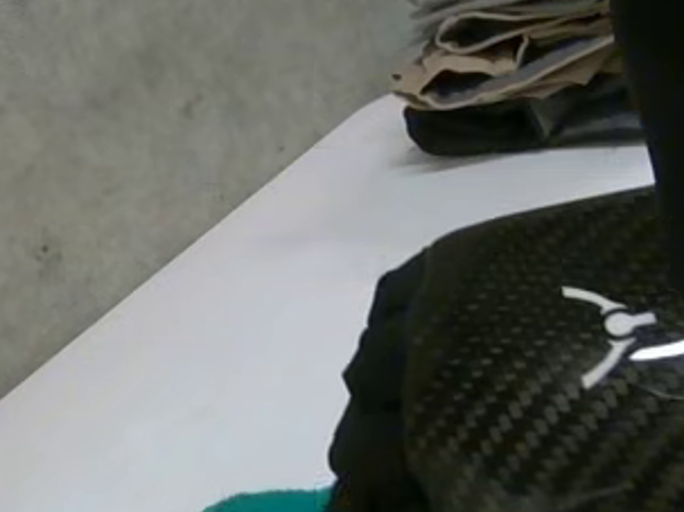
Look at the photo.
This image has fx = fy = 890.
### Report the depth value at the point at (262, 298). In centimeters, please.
About 62 cm.

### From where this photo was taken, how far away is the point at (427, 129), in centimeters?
About 69 cm.

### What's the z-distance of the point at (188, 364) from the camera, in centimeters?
About 58 cm.

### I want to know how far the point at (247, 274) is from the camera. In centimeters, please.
About 68 cm.

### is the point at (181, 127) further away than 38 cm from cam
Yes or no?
Yes.

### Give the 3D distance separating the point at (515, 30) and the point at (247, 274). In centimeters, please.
About 26 cm.

